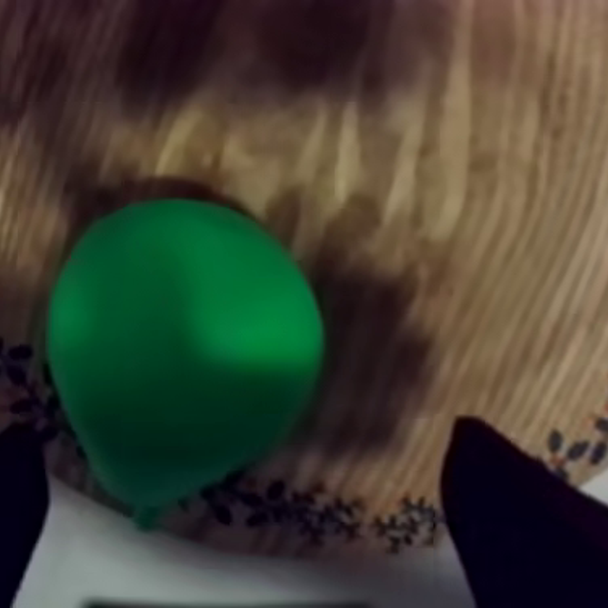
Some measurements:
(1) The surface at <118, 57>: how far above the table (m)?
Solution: 0.000
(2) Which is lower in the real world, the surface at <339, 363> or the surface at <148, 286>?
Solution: surface at <339, 363>
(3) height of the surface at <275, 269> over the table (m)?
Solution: 0.042
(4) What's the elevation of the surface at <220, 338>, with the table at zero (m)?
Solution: 0.052
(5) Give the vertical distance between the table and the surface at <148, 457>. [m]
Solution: 0.050
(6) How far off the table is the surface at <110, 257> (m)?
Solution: 0.045
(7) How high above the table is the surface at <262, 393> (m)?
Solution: 0.050
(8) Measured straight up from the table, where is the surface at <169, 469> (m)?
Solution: 0.049
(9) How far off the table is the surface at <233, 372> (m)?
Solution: 0.052
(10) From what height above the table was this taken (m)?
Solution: 0.171
